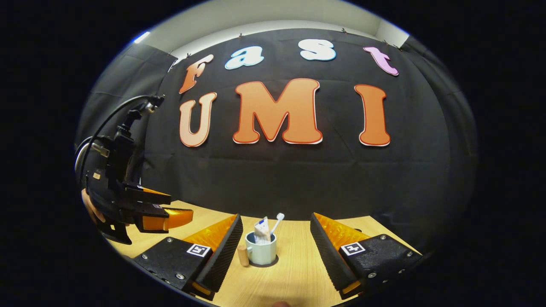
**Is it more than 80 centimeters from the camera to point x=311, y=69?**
No

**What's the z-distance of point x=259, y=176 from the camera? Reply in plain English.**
It's roughly 55.5 centimeters from the lens.

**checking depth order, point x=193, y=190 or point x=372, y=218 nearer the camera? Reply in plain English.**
Closer: point x=372, y=218

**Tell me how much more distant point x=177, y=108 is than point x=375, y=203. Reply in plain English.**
That's about 21.2 centimeters.

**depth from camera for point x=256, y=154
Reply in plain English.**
Approximately 54.8 centimeters.

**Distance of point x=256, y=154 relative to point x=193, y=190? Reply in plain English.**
That's roughly 45.8 centimeters.

